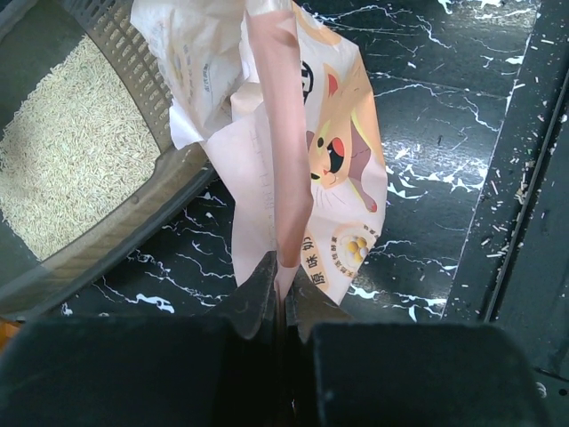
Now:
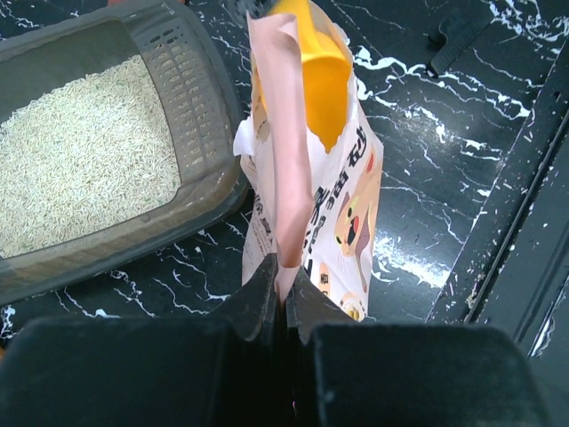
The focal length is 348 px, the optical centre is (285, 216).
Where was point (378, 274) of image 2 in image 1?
[402, 192]
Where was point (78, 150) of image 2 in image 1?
[68, 149]
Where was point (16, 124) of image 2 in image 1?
[11, 141]
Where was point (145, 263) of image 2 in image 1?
[165, 241]
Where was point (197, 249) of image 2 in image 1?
[208, 215]
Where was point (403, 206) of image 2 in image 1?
[415, 108]
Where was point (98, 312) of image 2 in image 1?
[138, 297]
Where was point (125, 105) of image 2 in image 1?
[94, 88]
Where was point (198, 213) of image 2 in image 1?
[187, 179]
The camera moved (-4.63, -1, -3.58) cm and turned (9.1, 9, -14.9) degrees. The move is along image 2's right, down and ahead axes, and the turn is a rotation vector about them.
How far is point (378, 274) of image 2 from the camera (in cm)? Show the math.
Same point in image 1: (402, 192)
Lens distortion: small
Without the rotation = (402, 192) rotated by (-9.1, -9, 14.9) degrees = (340, 270)
Shift in x = 340 - 378 = -38 px
Pixels from centre = 340 - 285 = 55 px
Depth = (focal length * move right - pixels from centre * move ahead) / shift = (348 * (-4.63) - 55 * (-3.58)) / (-38) = (-1611.24 - (-196.9)) / (-38) = -1414.34 / (-38) = 37.2 cm
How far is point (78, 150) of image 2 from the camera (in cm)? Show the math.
Same point in image 1: (68, 149)
Lens distortion: small
Without the rotation = (68, 149) rotated by (-9.1, -9, 14.9) degrees = (13, 135)
Shift in x = 13 - 78 = -65 px
Pixels from centre = 13 - 285 = -272 px
Depth = (focal length * move right - pixels from centre * move ahead) / shift = (348 * (-4.63) - (-272) * (-3.58)) / (-65) = (-1611.24 - 973.76) / (-65) = -2585 / (-65) = 39.8 cm
